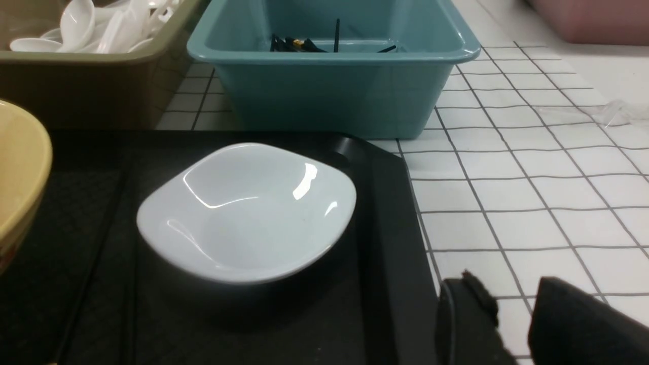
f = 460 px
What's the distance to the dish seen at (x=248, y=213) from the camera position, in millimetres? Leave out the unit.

329

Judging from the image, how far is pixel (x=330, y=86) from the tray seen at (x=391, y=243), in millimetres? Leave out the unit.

152

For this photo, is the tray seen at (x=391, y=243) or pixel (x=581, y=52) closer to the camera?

tray seen at (x=391, y=243)

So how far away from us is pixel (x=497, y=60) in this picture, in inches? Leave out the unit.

22.3

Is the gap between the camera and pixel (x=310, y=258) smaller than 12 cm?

No

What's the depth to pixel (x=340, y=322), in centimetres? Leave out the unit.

26.4

